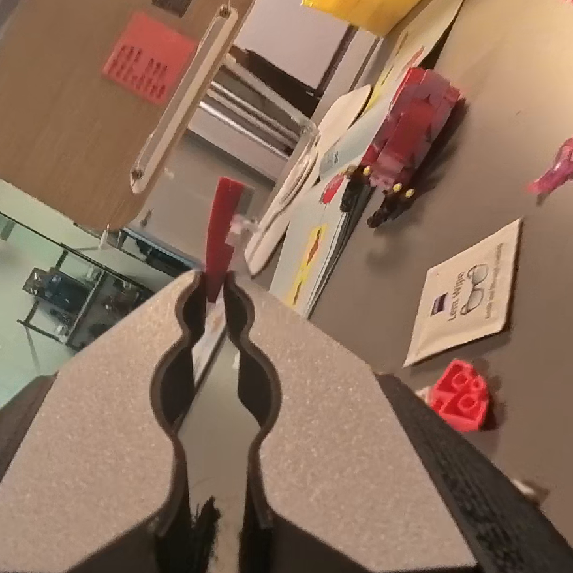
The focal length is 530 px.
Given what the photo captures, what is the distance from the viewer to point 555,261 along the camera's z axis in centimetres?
19.5

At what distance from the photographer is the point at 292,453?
0.259 ft

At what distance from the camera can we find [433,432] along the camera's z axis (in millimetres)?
87

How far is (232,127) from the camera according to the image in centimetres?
456.5

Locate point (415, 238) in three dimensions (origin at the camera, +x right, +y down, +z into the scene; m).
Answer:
(0.066, -0.023, 0.296)

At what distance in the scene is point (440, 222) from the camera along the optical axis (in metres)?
0.28

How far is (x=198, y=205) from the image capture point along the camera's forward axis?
4.38m

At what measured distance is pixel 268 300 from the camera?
0.394 feet

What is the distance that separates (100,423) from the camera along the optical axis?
0.08 metres

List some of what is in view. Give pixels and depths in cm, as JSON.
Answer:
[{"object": "small white sachet", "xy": [466, 300], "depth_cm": 22.3}]

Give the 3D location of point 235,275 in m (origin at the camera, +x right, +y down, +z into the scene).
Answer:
(-0.014, -0.002, 0.135)
